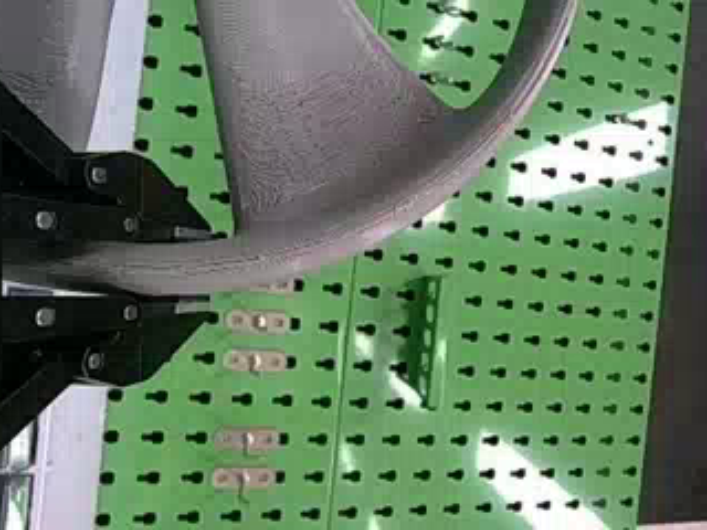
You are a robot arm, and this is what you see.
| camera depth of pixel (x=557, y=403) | 68.1 centimeters |
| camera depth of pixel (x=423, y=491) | 65.0 centimeters |
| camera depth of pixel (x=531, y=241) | 67.0 centimeters |
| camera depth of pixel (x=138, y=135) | 59.0 centimeters |
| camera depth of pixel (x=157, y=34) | 59.2 centimeters |
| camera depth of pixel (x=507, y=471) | 66.9 centimeters |
